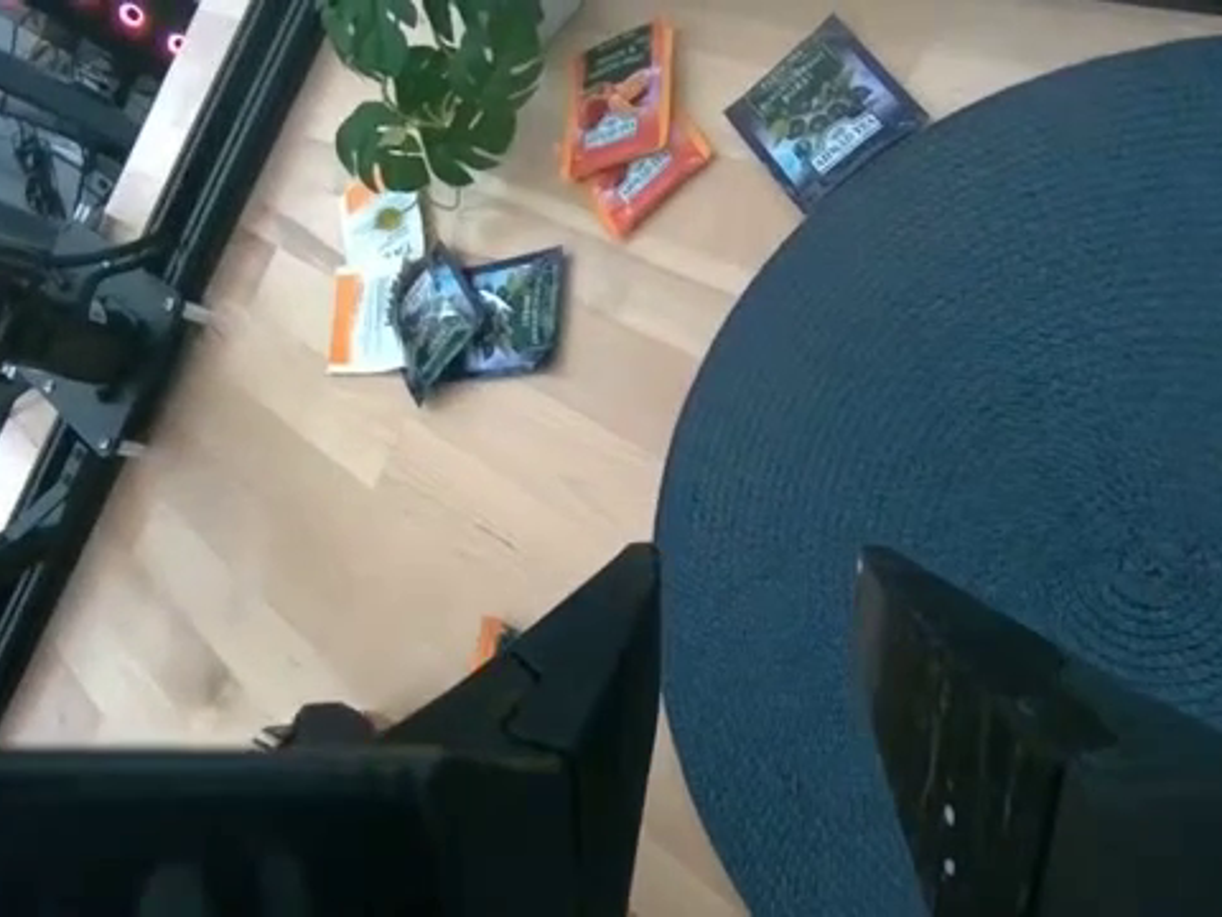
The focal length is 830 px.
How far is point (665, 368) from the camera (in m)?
0.38
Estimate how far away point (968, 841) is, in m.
0.07
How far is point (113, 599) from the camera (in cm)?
56.5
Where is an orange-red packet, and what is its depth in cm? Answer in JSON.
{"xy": [619, 118], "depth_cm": 41.4}
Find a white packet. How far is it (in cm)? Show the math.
Pixel: (365, 342)
Endpoints: (366, 268), (366, 373)
Span in pixels = 373 - 268 = 105 px
Physical span ≈ 6.5 cm
Distance = focal length · physical span / span in pixels = 830 · 6.5 / 105 = 51.4 cm
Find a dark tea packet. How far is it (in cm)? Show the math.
Pixel: (518, 284)
Endpoints: (499, 376), (520, 258)
Span in pixels = √((520 - 499)² + (376 - 258)²) = 120 px
Physical span ≈ 6.4 cm
Distance = focal length · physical span / span in pixels = 830 · 6.4 / 120 = 44.3 cm
